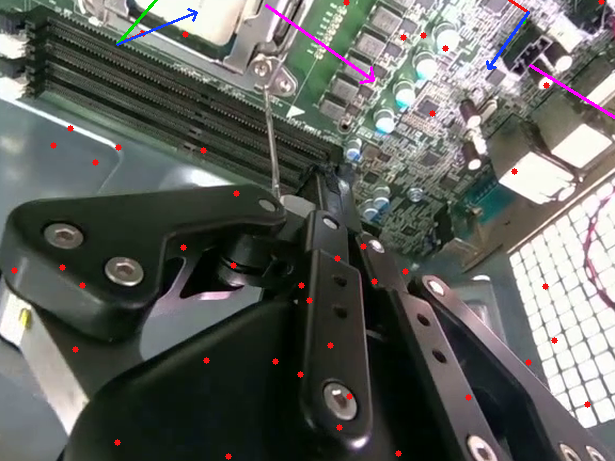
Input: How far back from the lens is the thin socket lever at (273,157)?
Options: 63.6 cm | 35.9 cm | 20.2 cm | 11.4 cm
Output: 20.2 cm
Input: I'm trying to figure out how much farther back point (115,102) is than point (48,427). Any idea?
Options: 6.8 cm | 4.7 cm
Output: 6.8 cm
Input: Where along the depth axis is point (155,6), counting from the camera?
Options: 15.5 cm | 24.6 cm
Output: 15.5 cm
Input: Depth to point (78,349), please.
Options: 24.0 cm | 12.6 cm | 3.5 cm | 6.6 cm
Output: 6.6 cm
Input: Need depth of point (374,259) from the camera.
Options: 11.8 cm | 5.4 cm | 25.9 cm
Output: 11.8 cm
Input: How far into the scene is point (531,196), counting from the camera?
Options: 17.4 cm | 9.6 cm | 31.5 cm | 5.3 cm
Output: 17.4 cm
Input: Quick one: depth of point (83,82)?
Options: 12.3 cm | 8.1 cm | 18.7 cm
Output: 18.7 cm
